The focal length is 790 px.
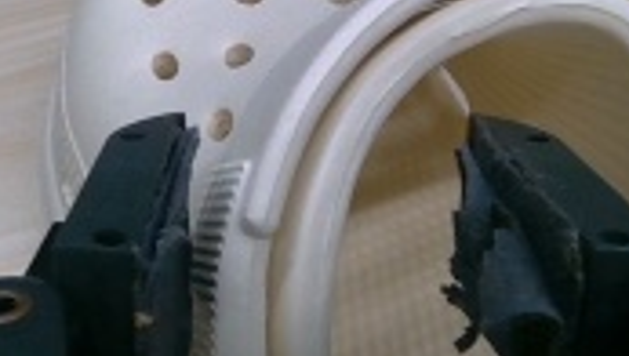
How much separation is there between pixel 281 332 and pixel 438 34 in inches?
1.52

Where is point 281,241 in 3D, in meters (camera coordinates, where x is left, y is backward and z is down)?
(0.004, -0.086, 0.007)

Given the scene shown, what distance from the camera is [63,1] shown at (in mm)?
261

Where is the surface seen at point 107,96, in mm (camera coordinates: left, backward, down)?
(43, -159, -17)

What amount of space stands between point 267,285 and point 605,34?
0.07 meters

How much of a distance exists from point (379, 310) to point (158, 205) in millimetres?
119

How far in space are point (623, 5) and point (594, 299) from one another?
5.4 cm

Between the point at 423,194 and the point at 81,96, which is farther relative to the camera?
the point at 423,194

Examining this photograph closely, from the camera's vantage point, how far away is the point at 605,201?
0.09m

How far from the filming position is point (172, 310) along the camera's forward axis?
0.08m

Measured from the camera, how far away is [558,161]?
0.10 meters

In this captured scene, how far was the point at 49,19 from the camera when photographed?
0.838 feet

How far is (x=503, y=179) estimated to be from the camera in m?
0.10

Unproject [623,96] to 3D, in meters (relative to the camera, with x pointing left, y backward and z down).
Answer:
(-0.046, -0.121, -0.012)

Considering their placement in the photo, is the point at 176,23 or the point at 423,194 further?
the point at 423,194

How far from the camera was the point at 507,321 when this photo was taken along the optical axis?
0.08 meters

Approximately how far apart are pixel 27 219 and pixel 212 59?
86 millimetres

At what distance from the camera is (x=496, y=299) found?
8.6cm

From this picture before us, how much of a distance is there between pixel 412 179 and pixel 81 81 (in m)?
0.09

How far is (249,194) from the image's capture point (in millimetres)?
84
